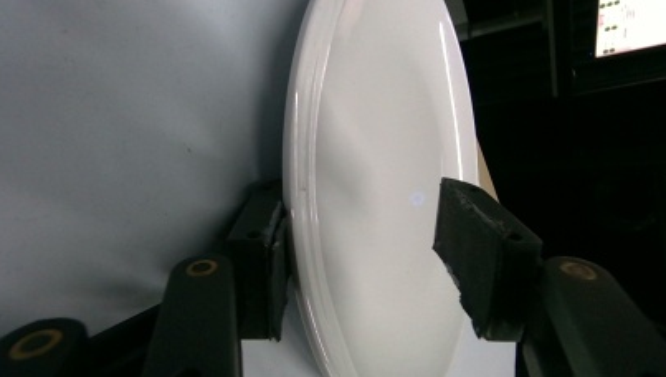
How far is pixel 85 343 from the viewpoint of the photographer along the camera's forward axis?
0.159 ft

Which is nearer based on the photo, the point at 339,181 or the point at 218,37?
the point at 218,37

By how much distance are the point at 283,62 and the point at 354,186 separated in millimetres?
49

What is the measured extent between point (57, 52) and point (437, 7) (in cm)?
18.1

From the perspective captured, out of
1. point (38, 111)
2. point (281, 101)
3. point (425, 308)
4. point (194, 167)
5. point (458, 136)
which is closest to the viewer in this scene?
point (38, 111)

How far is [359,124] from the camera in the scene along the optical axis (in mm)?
135

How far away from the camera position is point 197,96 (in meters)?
0.090

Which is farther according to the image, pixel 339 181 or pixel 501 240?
pixel 339 181

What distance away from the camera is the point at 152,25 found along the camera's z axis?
0.265 ft

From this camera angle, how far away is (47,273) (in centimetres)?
6.5

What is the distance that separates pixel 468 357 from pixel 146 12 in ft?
1.064

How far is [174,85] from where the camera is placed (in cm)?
8.5

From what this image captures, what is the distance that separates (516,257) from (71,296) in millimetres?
85

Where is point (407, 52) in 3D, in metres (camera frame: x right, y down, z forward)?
(0.037, -0.068, 0.176)

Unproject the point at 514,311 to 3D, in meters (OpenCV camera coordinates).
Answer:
(0.036, 0.025, 0.071)

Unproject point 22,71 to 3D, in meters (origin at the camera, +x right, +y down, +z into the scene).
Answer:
(-0.054, -0.020, 0.062)

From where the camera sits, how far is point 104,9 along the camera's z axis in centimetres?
7.2

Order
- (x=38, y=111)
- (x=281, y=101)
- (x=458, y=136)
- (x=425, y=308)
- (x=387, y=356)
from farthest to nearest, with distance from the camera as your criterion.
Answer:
(x=458, y=136) > (x=425, y=308) > (x=387, y=356) > (x=281, y=101) > (x=38, y=111)

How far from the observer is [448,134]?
0.222 metres

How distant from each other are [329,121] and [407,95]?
3.20 inches

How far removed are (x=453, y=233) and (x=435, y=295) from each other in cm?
12.9

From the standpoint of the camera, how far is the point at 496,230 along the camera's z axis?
7.2cm

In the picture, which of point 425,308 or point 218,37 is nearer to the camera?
point 218,37
